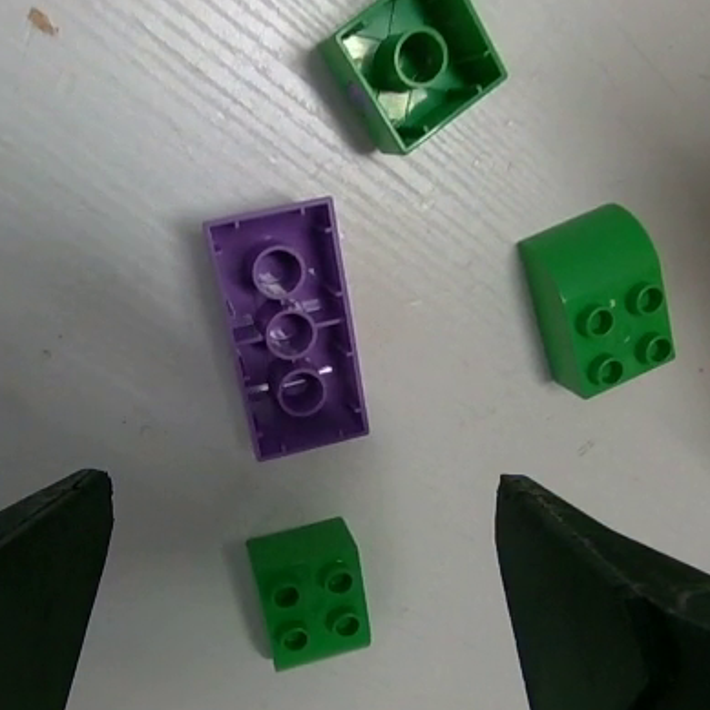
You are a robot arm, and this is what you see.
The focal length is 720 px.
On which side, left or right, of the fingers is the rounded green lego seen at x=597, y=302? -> right
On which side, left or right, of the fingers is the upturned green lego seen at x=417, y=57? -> right
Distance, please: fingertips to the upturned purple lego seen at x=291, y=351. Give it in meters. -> 0.046 meters
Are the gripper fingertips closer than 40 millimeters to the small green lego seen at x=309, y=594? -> no
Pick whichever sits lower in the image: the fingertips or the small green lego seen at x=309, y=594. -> the small green lego seen at x=309, y=594
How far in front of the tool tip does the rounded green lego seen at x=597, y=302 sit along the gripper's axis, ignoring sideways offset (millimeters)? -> 70 millimeters
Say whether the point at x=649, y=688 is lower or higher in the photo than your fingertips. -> lower
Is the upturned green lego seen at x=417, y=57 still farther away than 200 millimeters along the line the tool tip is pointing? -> no
